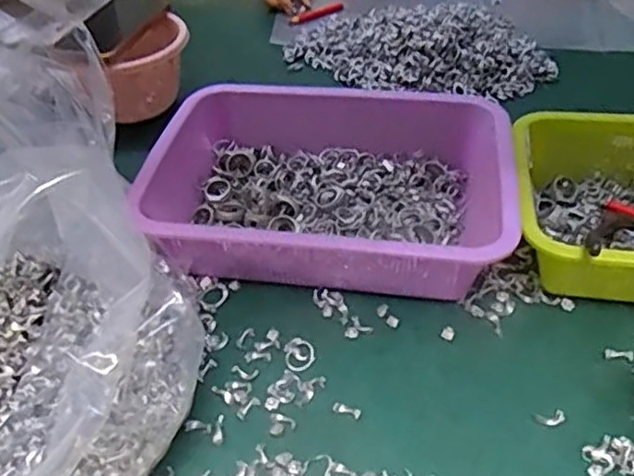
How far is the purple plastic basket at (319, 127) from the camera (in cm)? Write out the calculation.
Opposite edges: (128, 193), (521, 220)
True size ≈ 34.5 cm
Size in the image = √((521 - 128)² + (220 - 193)²) = 394 px
Focal length ≈ 650 px
Depth = focal length · true size / size in the image = 650 · 34.5 / 394 = 56.9 cm
